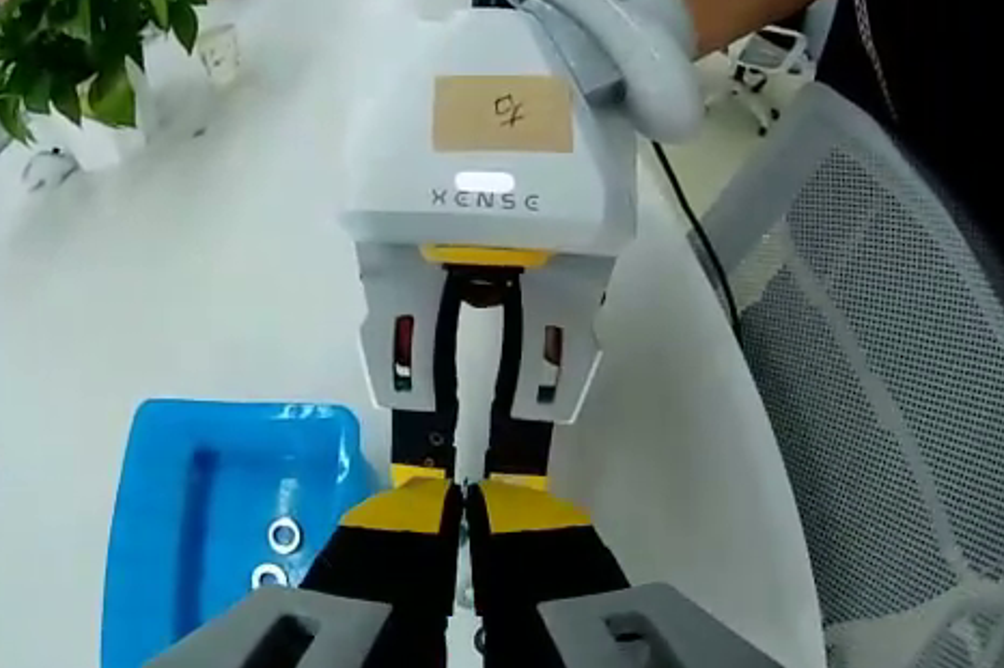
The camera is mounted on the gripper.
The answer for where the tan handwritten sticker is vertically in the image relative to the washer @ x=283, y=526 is up.
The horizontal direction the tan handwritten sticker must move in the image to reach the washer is left.
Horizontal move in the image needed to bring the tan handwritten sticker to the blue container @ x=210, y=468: left.
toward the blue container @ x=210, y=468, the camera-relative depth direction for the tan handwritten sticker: farther
